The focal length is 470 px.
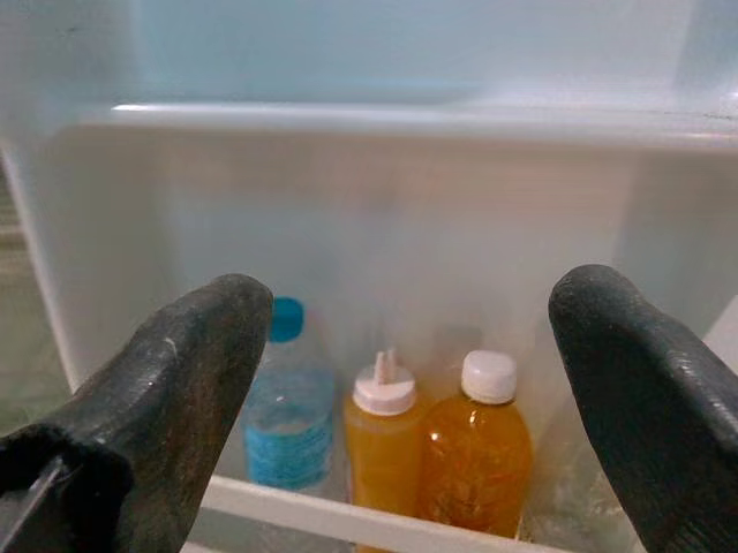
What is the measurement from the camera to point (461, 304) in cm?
25.3

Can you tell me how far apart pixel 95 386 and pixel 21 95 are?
196 mm

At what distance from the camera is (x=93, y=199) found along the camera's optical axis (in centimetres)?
23.4

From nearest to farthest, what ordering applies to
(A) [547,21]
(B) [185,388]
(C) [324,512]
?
(B) [185,388]
(A) [547,21]
(C) [324,512]

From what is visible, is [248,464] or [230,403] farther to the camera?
[248,464]

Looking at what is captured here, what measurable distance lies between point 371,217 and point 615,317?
17.1cm

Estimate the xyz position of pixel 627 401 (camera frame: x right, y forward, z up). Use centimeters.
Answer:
(4.3, 7.4, -2.1)

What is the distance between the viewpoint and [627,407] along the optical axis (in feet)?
0.242

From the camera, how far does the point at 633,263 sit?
0.219 meters

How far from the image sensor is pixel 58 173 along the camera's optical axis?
21.7cm

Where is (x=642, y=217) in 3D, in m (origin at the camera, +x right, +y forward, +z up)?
(0.127, 0.207, 0.024)

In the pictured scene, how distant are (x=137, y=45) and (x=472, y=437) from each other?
0.267 meters

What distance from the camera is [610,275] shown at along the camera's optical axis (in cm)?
8.7

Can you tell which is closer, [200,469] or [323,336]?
[200,469]

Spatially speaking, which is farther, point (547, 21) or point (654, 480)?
point (547, 21)

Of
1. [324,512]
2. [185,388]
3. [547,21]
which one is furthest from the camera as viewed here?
[324,512]

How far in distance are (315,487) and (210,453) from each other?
0.227 meters

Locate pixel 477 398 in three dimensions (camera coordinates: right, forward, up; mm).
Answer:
(60, 240, -67)

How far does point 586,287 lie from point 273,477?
0.237 meters

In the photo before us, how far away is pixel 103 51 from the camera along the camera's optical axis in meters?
0.223

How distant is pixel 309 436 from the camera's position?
27.0 centimetres

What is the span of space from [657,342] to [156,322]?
76 millimetres

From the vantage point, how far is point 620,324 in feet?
0.247
